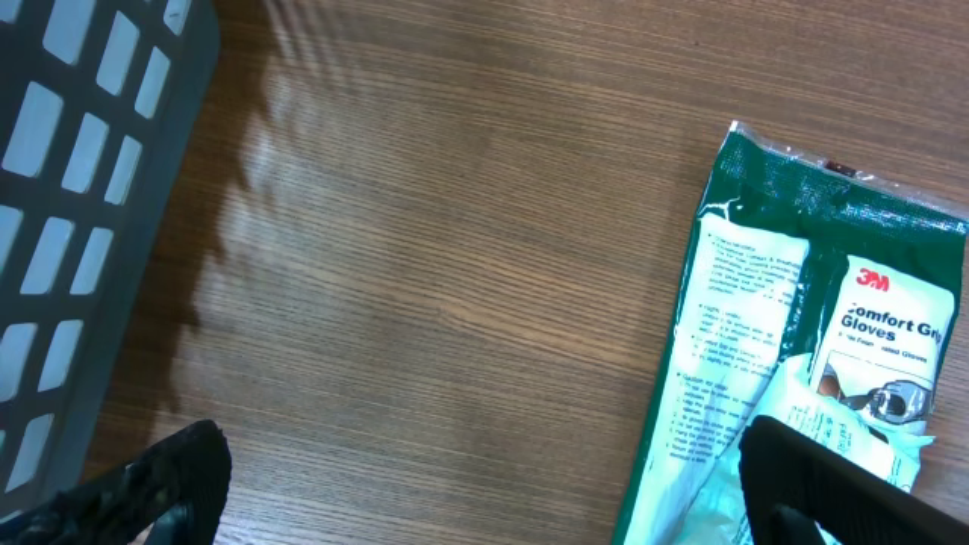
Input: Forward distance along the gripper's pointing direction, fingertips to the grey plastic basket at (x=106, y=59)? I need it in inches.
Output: 4.3
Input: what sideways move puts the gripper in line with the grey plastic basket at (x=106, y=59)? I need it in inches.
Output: left: 5.1
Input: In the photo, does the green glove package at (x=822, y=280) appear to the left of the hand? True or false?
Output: False.
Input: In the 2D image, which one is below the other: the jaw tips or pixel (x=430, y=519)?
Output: Pixel (x=430, y=519).
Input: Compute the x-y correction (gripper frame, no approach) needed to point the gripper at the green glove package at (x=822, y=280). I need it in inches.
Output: right: 6.3, then down: 1.3
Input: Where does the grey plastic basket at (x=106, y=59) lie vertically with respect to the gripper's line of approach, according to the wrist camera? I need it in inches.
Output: up: 2.5
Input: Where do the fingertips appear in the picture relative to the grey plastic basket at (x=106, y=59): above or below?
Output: Below.
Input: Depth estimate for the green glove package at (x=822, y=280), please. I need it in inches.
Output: 9.1
